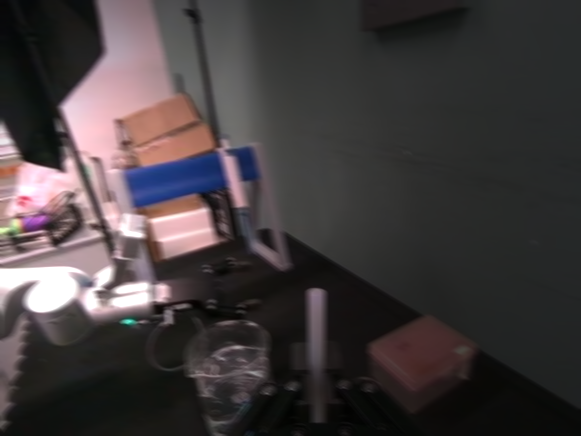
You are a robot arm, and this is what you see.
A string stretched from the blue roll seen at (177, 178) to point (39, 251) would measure 0.820 meters.
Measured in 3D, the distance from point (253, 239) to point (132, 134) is 1.177 meters.
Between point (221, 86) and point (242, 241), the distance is 1.096 meters.
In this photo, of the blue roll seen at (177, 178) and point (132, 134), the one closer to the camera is the blue roll seen at (177, 178).
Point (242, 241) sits 0.960 meters from the camera.
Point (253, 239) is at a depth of 0.898 meters.
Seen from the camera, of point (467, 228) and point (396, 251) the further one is point (396, 251).
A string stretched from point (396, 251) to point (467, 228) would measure 0.254 meters.
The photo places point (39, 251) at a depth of 1.170 meters.
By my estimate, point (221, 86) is 1.755 meters from the camera.
